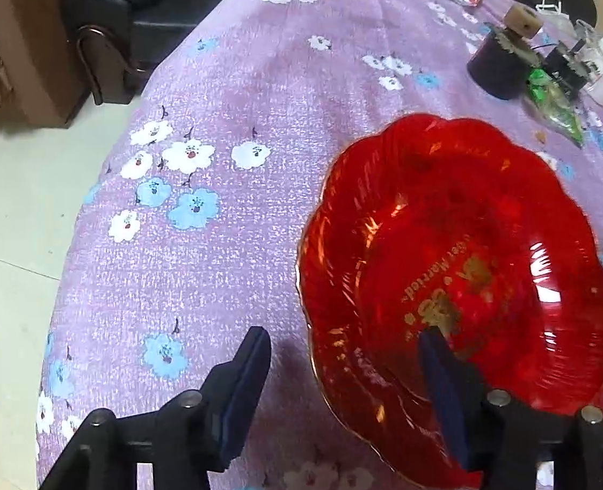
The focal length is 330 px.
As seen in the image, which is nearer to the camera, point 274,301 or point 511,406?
point 511,406

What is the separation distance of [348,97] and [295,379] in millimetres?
182

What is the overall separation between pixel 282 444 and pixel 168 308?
0.274ft

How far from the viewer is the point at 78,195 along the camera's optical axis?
0.951 metres

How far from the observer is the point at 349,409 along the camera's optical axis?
11.2 cm

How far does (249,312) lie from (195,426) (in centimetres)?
8.3

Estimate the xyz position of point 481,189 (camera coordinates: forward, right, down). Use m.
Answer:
(0.193, 0.119, -0.037)

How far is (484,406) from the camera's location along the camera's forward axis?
0.225 feet

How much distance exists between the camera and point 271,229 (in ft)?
0.550

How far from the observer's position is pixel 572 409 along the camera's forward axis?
0.129m

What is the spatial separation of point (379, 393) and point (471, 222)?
13.3 centimetres

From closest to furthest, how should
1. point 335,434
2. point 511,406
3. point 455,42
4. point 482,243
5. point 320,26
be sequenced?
point 511,406 < point 335,434 < point 482,243 < point 320,26 < point 455,42

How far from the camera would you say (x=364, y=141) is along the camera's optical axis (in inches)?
5.95

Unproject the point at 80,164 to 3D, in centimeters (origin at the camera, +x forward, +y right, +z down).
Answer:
(98.8, -82.2, -28.9)

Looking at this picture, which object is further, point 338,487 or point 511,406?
point 338,487

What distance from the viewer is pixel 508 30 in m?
0.216

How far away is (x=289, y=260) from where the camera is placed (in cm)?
16.4

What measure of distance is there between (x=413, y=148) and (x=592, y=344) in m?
0.173

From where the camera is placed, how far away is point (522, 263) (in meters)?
0.190

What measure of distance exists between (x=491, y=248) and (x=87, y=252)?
248mm

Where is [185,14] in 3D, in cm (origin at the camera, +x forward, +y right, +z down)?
(76.0, -36.9, -67.4)

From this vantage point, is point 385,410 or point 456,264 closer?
point 385,410

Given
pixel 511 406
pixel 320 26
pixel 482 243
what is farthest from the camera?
pixel 320 26
